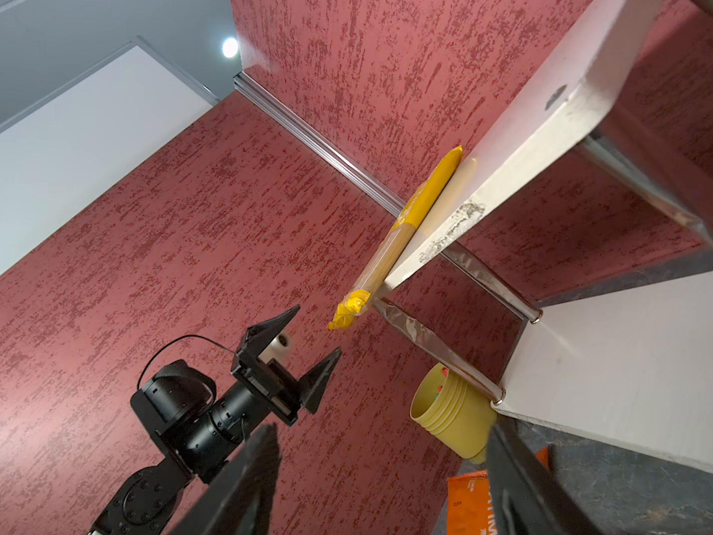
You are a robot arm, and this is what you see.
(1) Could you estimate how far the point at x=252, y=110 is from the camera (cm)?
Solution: Looks like 90.1 cm.
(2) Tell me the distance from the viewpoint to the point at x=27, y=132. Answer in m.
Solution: About 0.792 m from the camera.
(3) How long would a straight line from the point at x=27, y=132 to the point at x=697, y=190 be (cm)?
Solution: Straight line: 113.1 cm.
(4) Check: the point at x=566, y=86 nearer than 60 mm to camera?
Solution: no
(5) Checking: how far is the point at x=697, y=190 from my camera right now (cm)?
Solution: I'd estimate 12.6 cm.
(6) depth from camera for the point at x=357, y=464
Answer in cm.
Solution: Roughly 71.2 cm.
